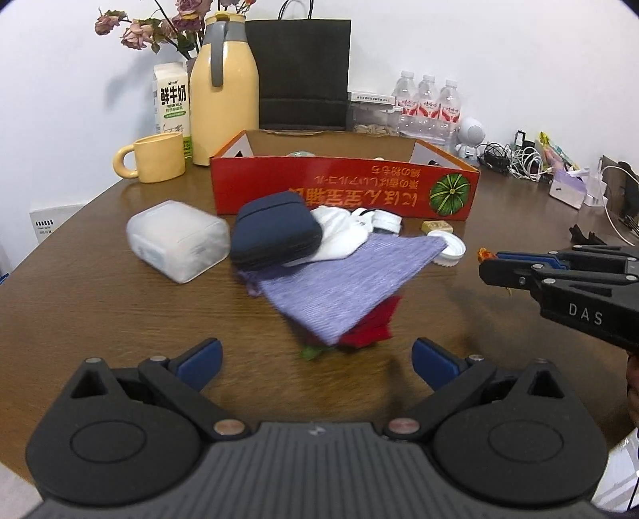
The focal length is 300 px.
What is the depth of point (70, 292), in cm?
20.7
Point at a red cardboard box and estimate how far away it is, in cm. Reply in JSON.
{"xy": [344, 175], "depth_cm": 31.8}
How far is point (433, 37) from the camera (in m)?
0.58
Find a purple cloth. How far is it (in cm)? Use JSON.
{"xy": [327, 296], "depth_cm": 17.0}
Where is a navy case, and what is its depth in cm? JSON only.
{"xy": [276, 228], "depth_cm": 21.8}
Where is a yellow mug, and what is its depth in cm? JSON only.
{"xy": [158, 153], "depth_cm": 43.1}
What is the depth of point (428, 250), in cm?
17.0
